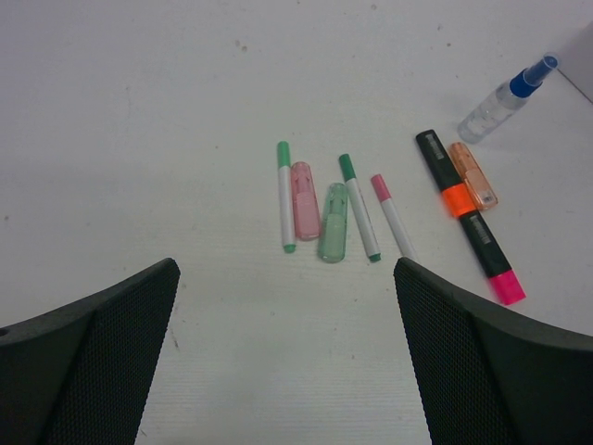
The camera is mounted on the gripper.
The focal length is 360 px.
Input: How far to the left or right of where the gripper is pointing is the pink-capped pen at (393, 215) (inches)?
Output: 4.3 inches right
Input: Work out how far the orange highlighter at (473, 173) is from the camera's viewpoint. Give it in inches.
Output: Approx. 16.0 inches
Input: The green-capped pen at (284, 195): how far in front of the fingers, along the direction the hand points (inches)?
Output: Approx. 7.9 inches
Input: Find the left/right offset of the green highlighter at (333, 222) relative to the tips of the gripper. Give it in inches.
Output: 1.6 inches right
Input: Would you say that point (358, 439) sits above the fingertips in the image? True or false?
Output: False
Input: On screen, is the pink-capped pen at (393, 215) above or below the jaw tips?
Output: Above
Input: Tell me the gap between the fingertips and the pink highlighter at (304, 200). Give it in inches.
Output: Approx. 9.4 inches
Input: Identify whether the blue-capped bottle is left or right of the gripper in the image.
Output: Right
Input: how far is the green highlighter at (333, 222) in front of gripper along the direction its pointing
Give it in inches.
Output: Approx. 6.8 inches
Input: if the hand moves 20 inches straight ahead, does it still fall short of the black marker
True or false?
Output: False
